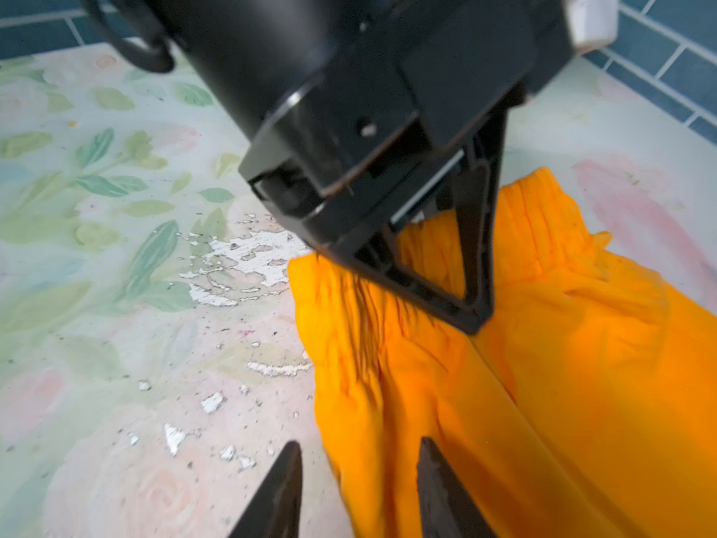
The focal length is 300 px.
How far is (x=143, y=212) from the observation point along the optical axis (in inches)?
8.96

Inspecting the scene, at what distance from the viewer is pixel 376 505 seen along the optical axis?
0.13m

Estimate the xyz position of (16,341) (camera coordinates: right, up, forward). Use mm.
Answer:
(-203, -40, 175)

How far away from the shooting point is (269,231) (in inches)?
9.04

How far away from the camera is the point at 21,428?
154 mm

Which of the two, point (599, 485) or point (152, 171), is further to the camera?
point (152, 171)

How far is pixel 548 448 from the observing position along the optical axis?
15.2cm

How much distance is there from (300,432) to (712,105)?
1.792ft

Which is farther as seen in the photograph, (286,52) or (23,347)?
(23,347)

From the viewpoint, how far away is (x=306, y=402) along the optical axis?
173mm

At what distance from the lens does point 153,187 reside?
24.0 centimetres

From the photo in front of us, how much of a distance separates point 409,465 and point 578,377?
0.331 ft

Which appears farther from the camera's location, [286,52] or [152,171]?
[152,171]

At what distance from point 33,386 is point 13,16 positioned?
0.36 m

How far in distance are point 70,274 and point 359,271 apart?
0.718ft

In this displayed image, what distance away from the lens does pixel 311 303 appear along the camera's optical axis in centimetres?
14.3

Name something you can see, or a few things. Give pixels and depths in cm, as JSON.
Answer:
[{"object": "orange shorts", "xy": [570, 372], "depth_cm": 16.4}]

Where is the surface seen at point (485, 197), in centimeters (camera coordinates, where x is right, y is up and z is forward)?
(4.4, 2.3, 10.7)
